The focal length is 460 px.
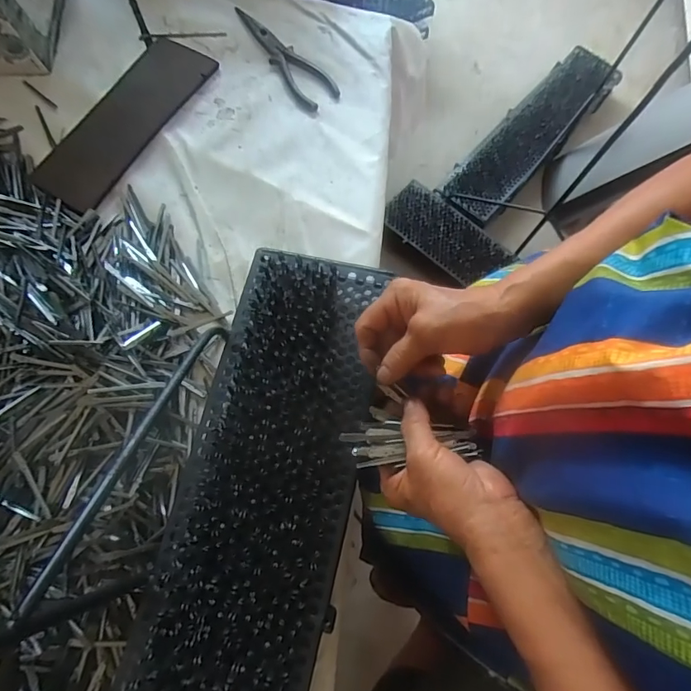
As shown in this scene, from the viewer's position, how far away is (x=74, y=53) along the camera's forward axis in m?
0.605

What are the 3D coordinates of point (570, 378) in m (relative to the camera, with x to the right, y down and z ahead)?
(0.123, 0.018, 0.253)

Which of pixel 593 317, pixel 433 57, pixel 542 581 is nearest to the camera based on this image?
pixel 593 317

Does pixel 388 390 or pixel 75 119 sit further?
pixel 75 119

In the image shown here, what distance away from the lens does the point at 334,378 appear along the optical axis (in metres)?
0.413

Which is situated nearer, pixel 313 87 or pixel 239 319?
pixel 239 319

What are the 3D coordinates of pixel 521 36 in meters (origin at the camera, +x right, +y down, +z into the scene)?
(0.528, -0.929, 1.392)

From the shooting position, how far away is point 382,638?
89.1 centimetres

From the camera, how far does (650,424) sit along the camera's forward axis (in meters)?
0.216

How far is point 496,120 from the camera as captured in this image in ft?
4.281

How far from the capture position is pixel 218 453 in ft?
1.260

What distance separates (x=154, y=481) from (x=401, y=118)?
2.210 ft

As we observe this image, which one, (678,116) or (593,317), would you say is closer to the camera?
(593,317)

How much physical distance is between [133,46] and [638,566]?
2.488 feet

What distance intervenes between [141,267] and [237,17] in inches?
15.06

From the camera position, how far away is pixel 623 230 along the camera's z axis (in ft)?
1.102

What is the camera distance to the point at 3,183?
53.8 cm

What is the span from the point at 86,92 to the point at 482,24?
1250 mm

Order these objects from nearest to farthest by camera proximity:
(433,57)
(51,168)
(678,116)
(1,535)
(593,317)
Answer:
(593,317), (1,535), (51,168), (678,116), (433,57)

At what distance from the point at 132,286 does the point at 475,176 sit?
2.934 ft

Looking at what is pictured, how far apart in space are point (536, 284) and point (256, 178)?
0.354 m

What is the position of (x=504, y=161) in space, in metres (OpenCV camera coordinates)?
(0.387, -0.448, 1.127)

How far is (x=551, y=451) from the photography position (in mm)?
294
